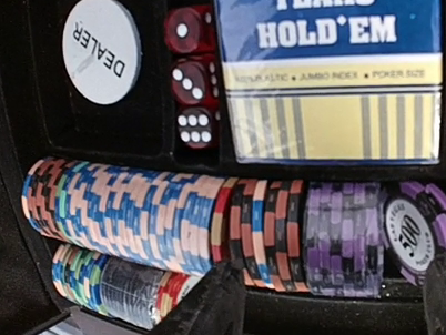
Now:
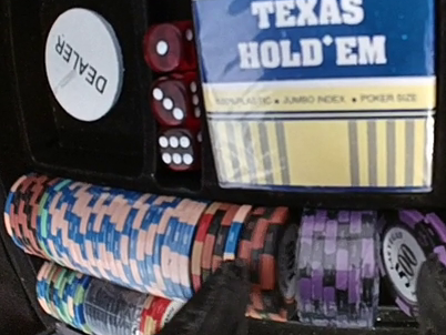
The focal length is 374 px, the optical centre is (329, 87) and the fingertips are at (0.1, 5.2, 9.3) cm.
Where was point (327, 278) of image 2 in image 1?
[334, 247]
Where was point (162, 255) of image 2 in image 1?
[182, 229]
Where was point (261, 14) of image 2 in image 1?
out of view
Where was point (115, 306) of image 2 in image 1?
[132, 285]
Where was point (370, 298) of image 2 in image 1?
[374, 266]
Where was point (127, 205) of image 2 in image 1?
[146, 183]
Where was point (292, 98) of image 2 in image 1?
[308, 74]
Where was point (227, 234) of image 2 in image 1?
[252, 204]
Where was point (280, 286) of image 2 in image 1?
[302, 255]
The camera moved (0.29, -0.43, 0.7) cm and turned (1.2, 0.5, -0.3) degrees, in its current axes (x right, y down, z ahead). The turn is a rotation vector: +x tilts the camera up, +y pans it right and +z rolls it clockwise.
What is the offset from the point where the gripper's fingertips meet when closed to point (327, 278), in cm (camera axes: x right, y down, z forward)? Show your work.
In image 1: (334, 247)
Lens distortion: too large to triangulate
Estimated depth ~ 9.3 cm
Right of the camera ~ -0.1 cm
Down from the camera ~ 5.2 cm
Offset = (right, down, depth) - fingertips = (-0.1, 5.2, 9.3) - (0.1, 5.2, 9.3) = (-0.2, 0.0, 0.0) cm
If I closed now, would that point be between the fingertips? yes
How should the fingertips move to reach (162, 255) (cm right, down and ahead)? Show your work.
In image 1: (182, 229)
Lens distortion: too large to triangulate
Estimated depth ~ 10.0 cm
Right of the camera ~ -5.2 cm
Down from the camera ~ 5.2 cm
Offset = (right, down, depth) - fingertips = (-5.2, 5.2, 10.0) - (0.1, 5.2, 9.3) = (-5.3, 0.0, 0.7) cm
If I closed now, would that point be between the fingertips? no
